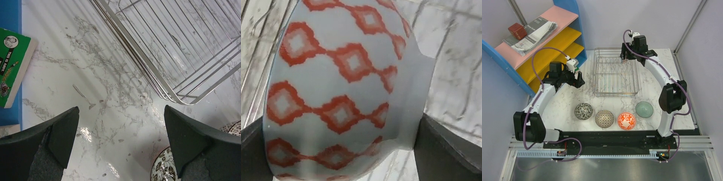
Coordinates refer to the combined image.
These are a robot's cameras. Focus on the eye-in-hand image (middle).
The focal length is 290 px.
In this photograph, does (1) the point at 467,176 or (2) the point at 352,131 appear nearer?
(1) the point at 467,176

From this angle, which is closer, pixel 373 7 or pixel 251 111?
pixel 373 7

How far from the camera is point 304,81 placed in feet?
0.35

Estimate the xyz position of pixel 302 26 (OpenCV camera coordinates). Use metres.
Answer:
(-0.023, -0.024, 0.109)

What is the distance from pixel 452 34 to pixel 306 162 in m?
0.25

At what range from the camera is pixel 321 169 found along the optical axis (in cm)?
11.9

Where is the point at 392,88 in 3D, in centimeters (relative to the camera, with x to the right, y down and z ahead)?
(1.2, -0.1, 11.9)

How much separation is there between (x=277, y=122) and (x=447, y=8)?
26.4 centimetres

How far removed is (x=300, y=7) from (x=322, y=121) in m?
0.04

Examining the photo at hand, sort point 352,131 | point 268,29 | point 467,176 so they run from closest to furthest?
point 467,176
point 352,131
point 268,29

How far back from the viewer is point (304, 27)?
0.11m

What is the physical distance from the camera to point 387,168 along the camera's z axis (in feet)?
1.10

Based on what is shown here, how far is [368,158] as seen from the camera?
0.406 feet

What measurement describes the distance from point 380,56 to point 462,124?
0.736 ft

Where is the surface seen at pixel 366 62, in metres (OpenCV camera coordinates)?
(0.002, -0.011, 0.111)

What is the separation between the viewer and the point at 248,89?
40.4 cm

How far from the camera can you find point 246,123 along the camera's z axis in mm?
403

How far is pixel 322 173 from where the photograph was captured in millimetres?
121

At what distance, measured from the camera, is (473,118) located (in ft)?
1.01

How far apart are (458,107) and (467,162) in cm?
23.7

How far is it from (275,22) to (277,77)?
312 mm

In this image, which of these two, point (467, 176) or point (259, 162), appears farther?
point (259, 162)

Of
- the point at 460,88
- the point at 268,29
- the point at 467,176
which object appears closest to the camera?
the point at 467,176
